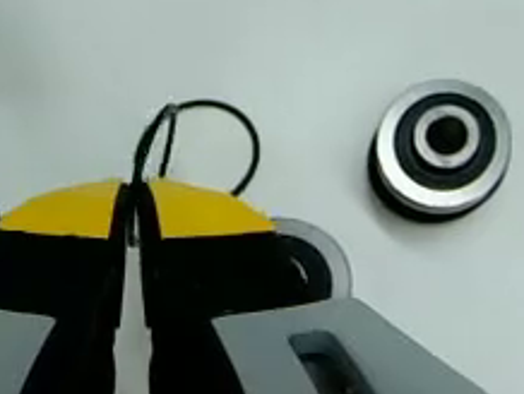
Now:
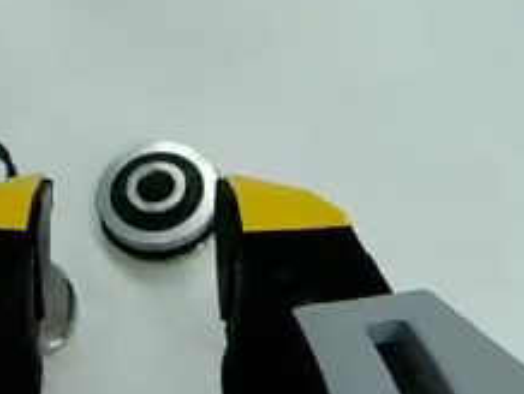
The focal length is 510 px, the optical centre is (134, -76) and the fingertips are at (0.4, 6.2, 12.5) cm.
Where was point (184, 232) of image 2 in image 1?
[479, 183]
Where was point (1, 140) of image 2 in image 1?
[214, 97]
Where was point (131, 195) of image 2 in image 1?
[418, 144]
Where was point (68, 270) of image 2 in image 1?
[327, 230]
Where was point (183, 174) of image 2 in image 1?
[475, 119]
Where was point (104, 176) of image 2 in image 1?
[383, 121]
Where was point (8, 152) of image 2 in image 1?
[232, 105]
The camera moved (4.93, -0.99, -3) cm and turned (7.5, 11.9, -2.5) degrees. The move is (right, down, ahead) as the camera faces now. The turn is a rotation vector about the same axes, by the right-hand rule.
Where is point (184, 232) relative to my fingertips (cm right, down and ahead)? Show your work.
Match in image 1: (479, 183)
Lens distortion: too large to triangulate
Depth ≈ 13.4 cm
Right of the camera ≈ 1.5 cm
Down from the camera ≈ 9.4 cm
From the fingertips = (right, down, depth) − fingertips = (1.5, 9.4, 13.4) − (0.4, 6.2, 12.5) = (1.1, 3.2, 0.9) cm
Between the fingers? no
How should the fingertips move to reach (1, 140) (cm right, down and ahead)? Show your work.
Match in image 1: (214, 97)
Lens distortion: too large to triangulate
Depth ≈ 19.7 cm
Right of the camera ≈ -5.6 cm
Down from the camera ≈ 9.1 cm
From the fingertips = (right, down, depth) − fingertips = (-5.6, 9.1, 19.7) − (0.4, 6.2, 12.5) = (-6.0, 2.9, 7.2) cm
Between the fingers? no
